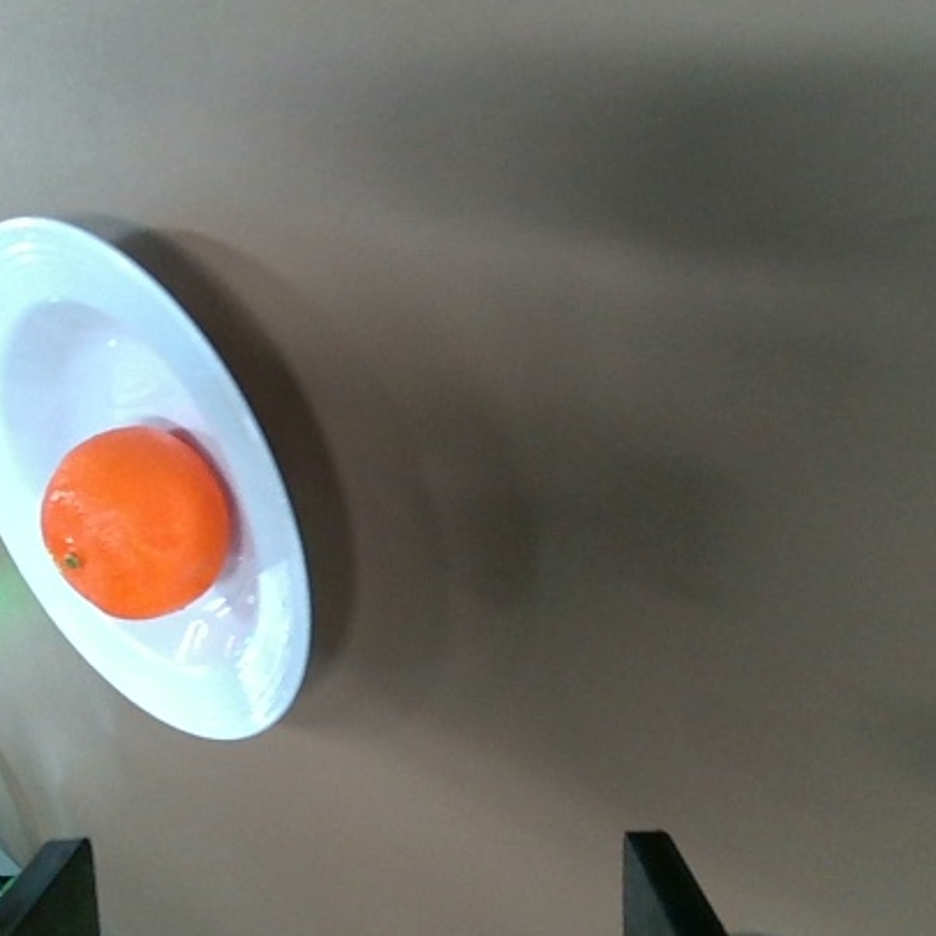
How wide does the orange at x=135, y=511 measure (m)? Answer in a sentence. The true width of the orange at x=135, y=511 is 0.068 meters.
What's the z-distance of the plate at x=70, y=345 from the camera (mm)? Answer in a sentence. Measured from the camera, the plate at x=70, y=345 is 360 millimeters away.
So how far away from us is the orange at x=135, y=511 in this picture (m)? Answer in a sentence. In camera coordinates, the orange at x=135, y=511 has a depth of 0.319 meters.
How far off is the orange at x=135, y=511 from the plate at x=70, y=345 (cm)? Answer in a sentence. The real-world distance between the plate at x=70, y=345 and the orange at x=135, y=511 is approximately 8.8 centimeters.
